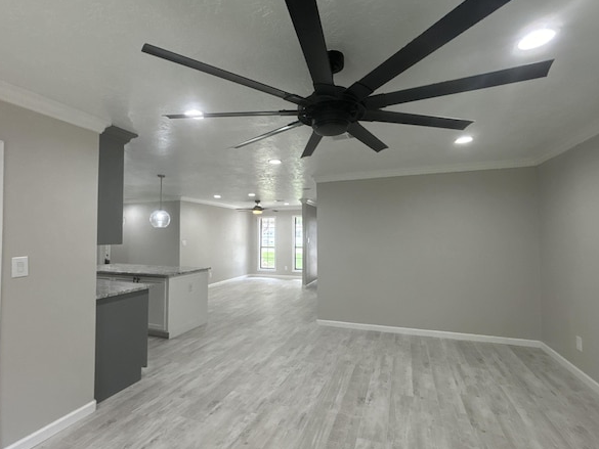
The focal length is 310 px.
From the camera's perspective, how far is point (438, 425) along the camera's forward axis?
230 cm

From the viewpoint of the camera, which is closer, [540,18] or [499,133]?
[540,18]

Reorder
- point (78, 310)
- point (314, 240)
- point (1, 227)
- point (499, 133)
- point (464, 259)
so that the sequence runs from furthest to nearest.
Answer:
1. point (314, 240)
2. point (464, 259)
3. point (499, 133)
4. point (78, 310)
5. point (1, 227)

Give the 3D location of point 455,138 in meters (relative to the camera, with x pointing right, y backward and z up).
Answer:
(1.52, -3.06, 0.84)

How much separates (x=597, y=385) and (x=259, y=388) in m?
2.99

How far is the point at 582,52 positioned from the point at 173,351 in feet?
14.3

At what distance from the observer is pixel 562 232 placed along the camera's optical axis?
337cm

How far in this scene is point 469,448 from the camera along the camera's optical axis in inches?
81.2

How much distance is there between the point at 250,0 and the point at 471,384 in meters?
3.47

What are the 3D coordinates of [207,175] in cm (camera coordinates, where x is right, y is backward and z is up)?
(-143, -471, 76)

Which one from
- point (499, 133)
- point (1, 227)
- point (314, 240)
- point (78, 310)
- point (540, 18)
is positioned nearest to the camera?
point (540, 18)

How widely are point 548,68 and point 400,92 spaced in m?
0.49

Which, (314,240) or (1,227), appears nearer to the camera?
(1,227)

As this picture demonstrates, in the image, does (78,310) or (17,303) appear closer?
(17,303)

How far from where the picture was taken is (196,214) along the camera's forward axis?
26.0 ft

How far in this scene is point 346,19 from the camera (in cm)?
135

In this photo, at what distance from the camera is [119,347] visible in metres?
2.72

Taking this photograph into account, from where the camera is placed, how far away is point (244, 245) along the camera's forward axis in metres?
10.0

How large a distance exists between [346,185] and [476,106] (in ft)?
8.28

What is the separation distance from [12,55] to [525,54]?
267 cm

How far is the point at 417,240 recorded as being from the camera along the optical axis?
4.40 meters

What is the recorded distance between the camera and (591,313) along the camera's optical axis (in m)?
2.90

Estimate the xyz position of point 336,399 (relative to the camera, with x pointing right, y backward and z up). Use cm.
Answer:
(31, -266, -151)
